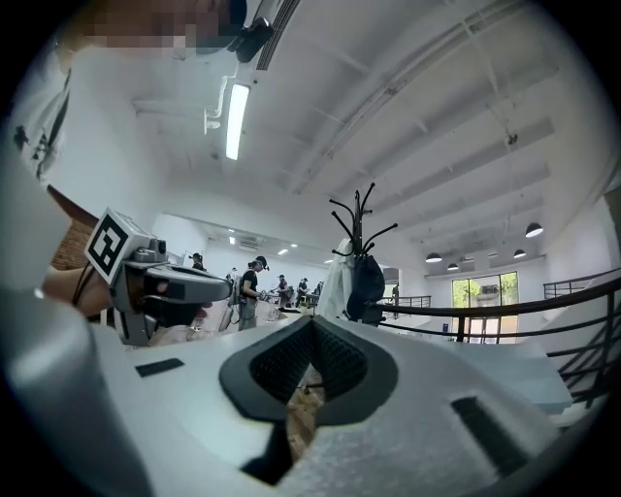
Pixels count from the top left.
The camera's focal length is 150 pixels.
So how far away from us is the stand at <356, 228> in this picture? 0.78 m
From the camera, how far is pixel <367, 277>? 0.62 m
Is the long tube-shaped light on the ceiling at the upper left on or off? On
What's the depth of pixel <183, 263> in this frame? 4.21 m
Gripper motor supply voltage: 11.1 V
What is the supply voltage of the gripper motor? 11.1 V
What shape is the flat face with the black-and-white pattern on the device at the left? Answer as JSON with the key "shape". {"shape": "square"}
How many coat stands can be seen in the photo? One
